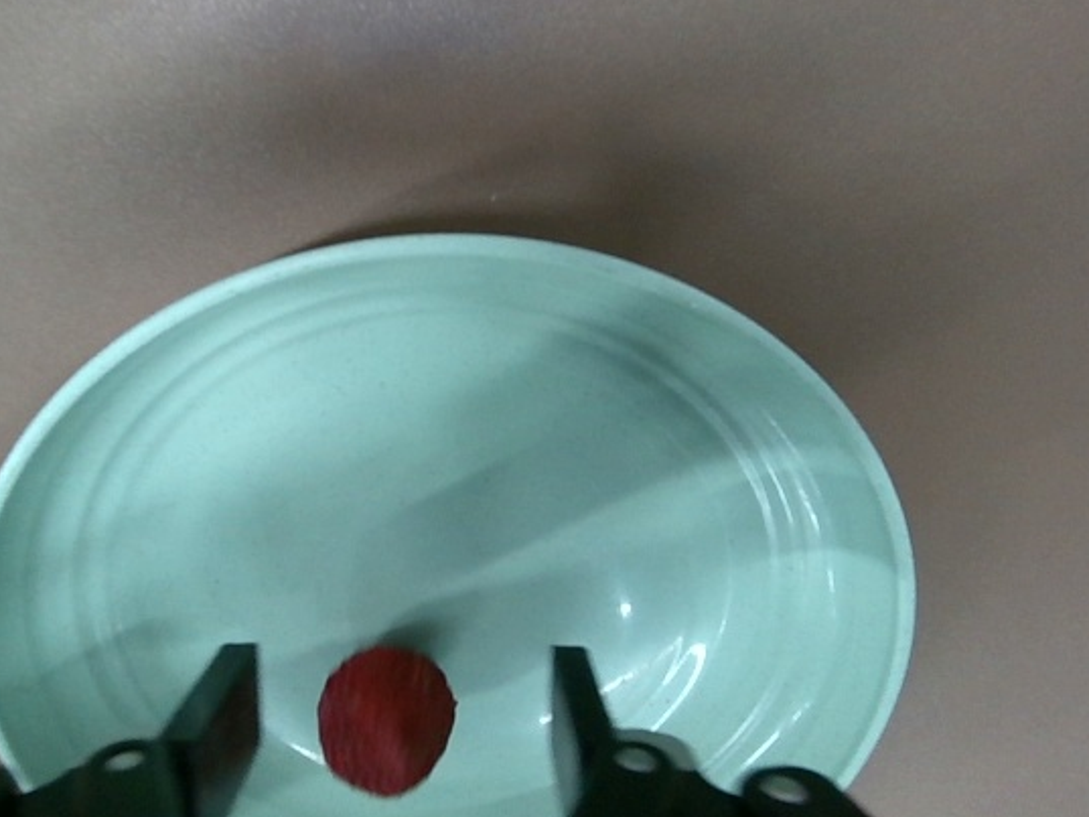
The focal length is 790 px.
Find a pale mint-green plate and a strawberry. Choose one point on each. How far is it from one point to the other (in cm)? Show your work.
Pale mint-green plate: pixel (489, 449), depth: about 16.8 cm
Strawberry: pixel (386, 710), depth: about 16.8 cm
Gap in the image plane: about 6.0 cm
Depth gap = 16.8 - 16.8 = 0.0 cm
Straight-line distance = sqrt(gap in the image plane^2 + depth gap^2) = sqrt(6.0^2 + 0.0^2) = 6.0 cm
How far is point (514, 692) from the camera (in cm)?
19.6
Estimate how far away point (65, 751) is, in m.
0.18
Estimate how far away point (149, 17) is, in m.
0.14
